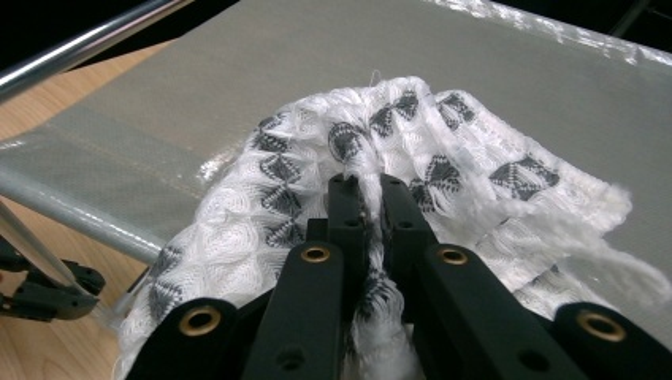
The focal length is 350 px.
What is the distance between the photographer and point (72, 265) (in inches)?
8.58

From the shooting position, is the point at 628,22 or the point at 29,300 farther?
the point at 628,22

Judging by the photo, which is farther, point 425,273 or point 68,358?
point 68,358

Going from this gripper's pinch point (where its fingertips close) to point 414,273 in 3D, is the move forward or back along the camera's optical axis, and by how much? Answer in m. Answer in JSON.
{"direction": "back", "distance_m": 0.034}

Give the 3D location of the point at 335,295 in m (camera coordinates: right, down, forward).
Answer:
(0.000, 0.019, 0.062)

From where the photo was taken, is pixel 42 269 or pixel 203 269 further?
pixel 42 269

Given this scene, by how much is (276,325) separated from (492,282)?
40 mm

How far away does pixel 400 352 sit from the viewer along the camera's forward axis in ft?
0.250

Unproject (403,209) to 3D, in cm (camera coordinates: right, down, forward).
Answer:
(1.7, 0.5, 8.8)

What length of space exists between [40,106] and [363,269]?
0.467 meters

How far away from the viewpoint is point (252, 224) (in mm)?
105

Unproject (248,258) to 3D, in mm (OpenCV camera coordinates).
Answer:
(-24, 19, 97)

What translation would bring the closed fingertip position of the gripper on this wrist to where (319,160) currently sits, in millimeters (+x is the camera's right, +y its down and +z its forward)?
(-15, -18, 19)

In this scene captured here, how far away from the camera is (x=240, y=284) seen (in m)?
0.093

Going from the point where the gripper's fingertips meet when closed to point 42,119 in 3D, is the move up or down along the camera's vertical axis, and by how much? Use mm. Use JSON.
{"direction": "up", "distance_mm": 83}

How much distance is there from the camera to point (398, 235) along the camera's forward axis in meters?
0.080

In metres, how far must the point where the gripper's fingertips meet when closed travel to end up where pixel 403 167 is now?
0.031

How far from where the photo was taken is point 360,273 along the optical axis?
0.270 ft

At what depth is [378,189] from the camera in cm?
10.0

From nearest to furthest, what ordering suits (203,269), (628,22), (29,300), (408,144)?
(203,269)
(408,144)
(29,300)
(628,22)

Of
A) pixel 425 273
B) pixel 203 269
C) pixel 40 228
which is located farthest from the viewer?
pixel 40 228

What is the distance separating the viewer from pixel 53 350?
240 mm

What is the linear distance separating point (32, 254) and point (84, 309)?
0.043 metres

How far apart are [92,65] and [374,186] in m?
0.498

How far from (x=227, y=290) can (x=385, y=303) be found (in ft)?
0.138

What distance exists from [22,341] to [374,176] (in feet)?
0.954

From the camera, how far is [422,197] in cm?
12.4
